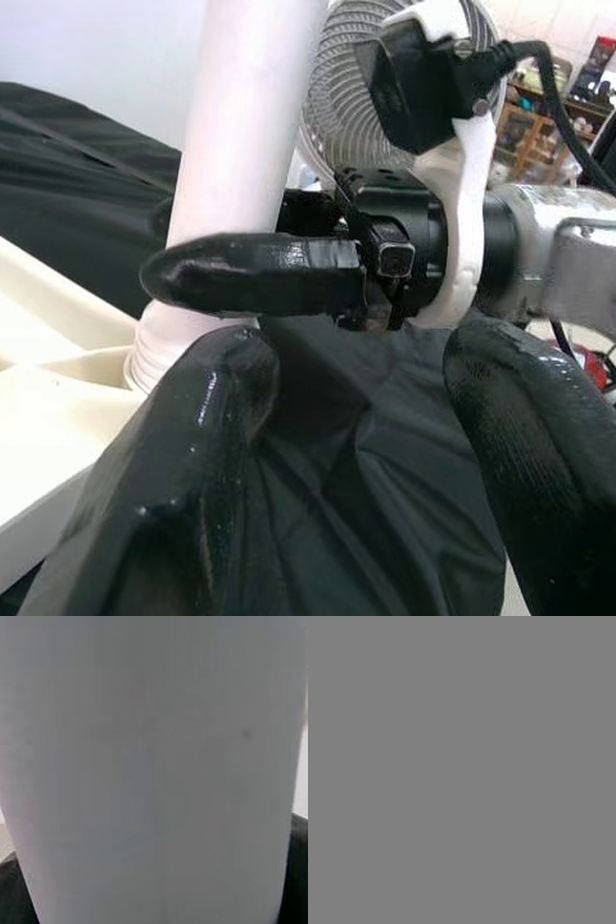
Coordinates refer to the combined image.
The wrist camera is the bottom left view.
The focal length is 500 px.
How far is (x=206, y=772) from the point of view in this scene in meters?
0.053

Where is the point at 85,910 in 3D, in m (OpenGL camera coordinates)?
(-0.008, -0.016, -0.056)

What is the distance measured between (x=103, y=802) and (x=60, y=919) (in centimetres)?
1.7

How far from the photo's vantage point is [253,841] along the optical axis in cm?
5.6

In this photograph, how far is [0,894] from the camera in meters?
0.064

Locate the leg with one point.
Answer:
(137,754)

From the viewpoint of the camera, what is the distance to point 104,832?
0.172ft

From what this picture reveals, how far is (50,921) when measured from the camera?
0.059 meters

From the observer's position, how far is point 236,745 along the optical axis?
0.053 meters

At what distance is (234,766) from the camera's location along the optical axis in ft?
0.175

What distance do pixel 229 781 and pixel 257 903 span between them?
0.017 m

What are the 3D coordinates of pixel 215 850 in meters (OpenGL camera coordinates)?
(0.007, -0.009, -0.054)

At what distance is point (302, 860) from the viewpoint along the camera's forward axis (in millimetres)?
67
